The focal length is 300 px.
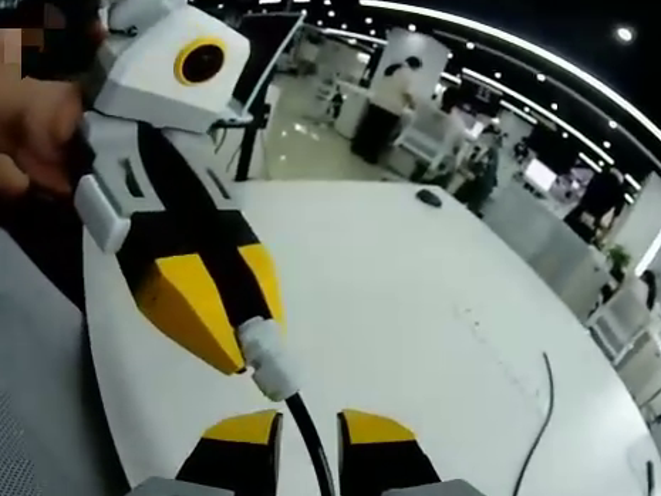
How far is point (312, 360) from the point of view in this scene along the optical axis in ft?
1.15

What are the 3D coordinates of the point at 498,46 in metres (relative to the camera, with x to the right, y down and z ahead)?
(2.952, -3.444, 3.672)

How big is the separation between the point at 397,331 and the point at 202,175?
386mm

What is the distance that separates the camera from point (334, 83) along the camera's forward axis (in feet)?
13.05

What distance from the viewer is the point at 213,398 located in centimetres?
26.6

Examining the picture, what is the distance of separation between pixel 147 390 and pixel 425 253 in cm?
61.2

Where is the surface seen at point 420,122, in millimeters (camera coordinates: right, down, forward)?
(900, -1230, 2703)

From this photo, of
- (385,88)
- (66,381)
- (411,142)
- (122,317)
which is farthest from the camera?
(385,88)

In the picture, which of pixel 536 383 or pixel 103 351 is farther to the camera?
pixel 536 383

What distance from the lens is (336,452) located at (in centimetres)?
26.5

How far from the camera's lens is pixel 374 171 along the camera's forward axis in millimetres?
3480

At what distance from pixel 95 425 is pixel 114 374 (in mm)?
63

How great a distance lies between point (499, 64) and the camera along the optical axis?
4.28 meters

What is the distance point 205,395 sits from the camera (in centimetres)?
26.4

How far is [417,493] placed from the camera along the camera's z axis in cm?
4.7

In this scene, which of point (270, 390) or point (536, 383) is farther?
point (536, 383)

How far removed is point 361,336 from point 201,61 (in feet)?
1.25

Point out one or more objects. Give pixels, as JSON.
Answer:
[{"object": "black cable", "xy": [323, 482]}]
